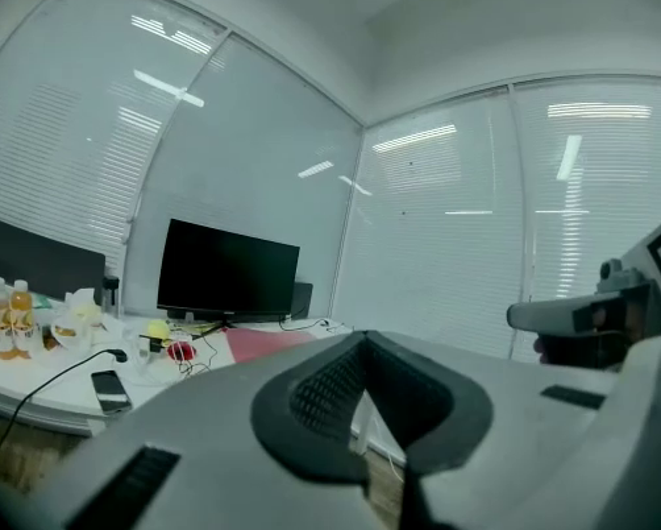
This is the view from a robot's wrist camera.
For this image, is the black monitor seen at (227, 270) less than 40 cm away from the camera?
No
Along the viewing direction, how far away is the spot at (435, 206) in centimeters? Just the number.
99.5
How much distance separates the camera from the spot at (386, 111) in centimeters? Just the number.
128.6
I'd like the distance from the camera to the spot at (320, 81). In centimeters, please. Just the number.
110.6
